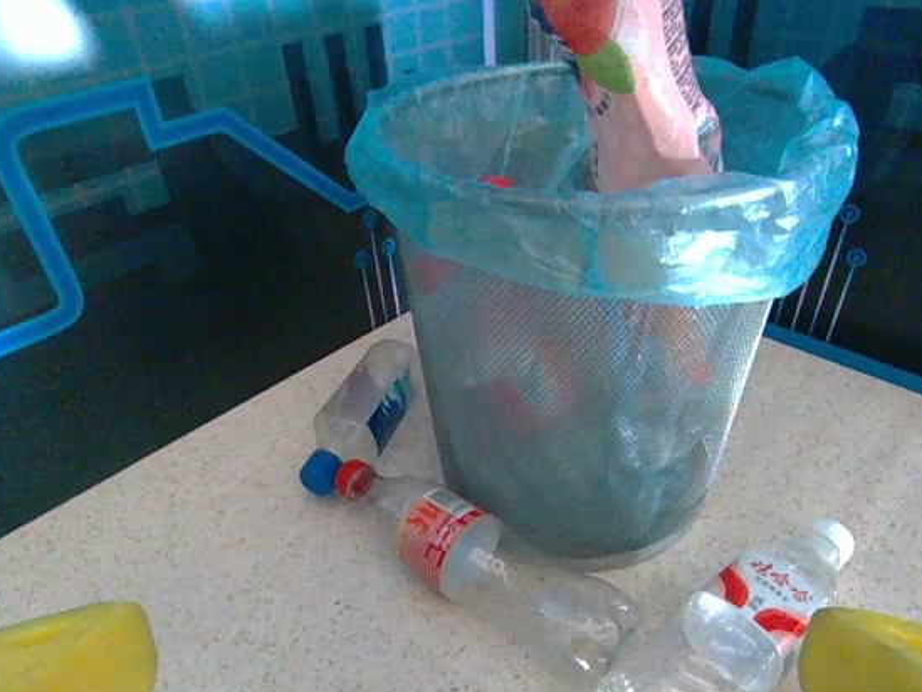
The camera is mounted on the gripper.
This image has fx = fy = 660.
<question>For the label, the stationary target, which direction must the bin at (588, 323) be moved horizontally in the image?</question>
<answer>Left.</answer>
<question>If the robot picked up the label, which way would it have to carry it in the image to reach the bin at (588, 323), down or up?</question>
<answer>Up.</answer>
